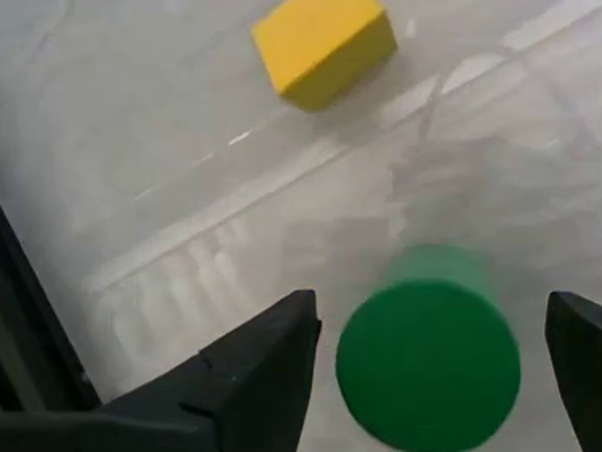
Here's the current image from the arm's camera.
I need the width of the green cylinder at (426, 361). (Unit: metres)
The green cylinder at (426, 361) is roughly 0.028 metres across.
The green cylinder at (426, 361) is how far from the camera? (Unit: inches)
Looking through the camera, the green cylinder at (426, 361) is about 3.2 inches away.
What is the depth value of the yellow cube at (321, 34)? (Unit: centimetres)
The camera sees the yellow cube at (321, 34) at a depth of 12.0 centimetres.
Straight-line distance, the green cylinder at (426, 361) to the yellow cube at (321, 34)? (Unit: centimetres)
The direct distance between the green cylinder at (426, 361) and the yellow cube at (321, 34) works out to 7.9 centimetres.
